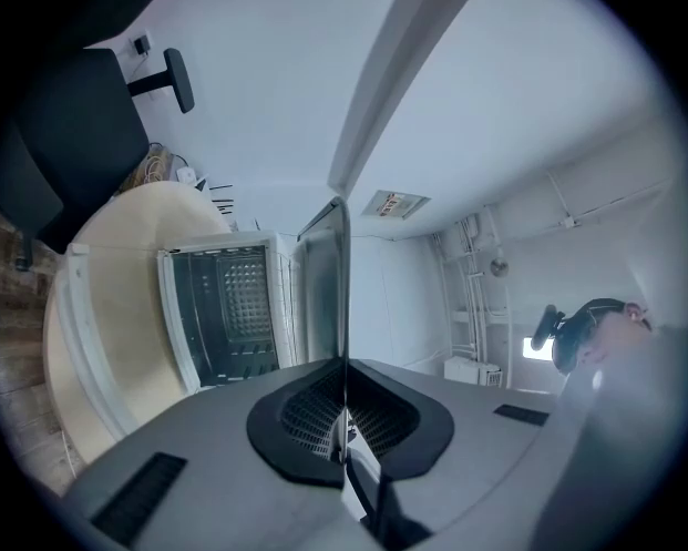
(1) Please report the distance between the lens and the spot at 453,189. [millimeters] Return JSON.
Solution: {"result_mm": 1212}
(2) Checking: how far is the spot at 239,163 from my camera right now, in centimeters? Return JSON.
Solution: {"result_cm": 91.2}
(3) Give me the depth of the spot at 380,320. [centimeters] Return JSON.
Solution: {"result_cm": 202.3}
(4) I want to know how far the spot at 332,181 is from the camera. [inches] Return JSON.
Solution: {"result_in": 50.7}
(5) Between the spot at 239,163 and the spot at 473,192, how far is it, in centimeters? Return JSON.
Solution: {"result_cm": 197.3}
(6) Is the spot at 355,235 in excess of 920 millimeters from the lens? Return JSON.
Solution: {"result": true}
